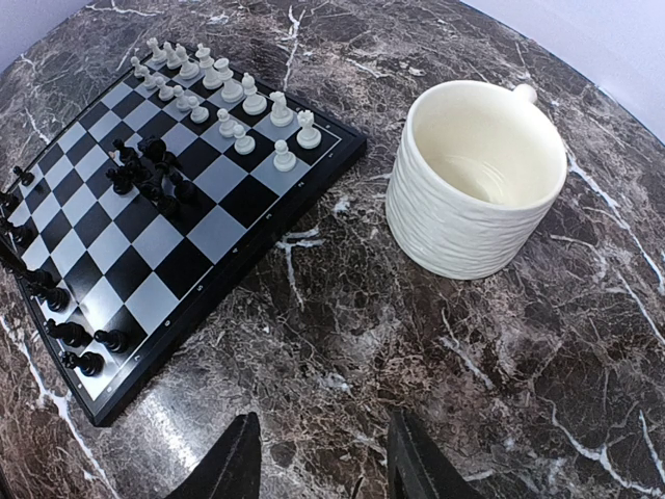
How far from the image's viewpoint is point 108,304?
0.218 m

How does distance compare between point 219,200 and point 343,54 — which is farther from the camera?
point 343,54

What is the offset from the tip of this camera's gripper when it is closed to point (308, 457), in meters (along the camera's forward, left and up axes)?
(0.095, 0.009, -0.072)

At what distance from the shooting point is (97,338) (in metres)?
0.191

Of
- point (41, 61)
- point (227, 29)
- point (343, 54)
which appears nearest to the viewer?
point (343, 54)

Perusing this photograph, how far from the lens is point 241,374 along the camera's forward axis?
0.211 m

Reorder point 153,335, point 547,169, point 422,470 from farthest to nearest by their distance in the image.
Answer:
1. point 153,335
2. point 547,169
3. point 422,470

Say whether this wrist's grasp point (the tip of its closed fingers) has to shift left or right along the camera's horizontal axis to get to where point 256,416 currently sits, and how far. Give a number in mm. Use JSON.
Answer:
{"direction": "left", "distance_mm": 41}

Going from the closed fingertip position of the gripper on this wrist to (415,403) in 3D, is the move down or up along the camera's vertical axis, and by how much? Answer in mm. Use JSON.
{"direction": "down", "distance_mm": 40}

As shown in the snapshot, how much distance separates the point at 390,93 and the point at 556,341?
0.795ft

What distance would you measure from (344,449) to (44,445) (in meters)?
0.237

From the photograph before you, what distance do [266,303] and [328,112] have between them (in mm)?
168

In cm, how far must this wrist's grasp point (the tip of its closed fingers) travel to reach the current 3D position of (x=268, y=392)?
12.2

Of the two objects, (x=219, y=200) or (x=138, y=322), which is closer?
(x=138, y=322)

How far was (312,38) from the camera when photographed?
33.4cm

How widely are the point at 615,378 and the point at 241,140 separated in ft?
1.076

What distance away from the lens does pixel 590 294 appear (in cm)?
20.9

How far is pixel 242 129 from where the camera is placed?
25.8 centimetres

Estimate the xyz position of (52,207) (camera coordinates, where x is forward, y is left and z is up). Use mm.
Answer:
(258, 246, 39)

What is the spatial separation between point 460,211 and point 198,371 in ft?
0.600

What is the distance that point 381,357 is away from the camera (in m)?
0.209

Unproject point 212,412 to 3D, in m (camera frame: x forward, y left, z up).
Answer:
(0.202, 0.070, -0.102)

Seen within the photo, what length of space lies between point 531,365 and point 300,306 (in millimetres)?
157

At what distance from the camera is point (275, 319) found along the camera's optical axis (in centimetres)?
22.3

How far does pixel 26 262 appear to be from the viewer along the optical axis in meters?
0.239

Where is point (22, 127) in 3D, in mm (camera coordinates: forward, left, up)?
(345, 410, 167)

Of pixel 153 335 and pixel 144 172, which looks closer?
pixel 153 335
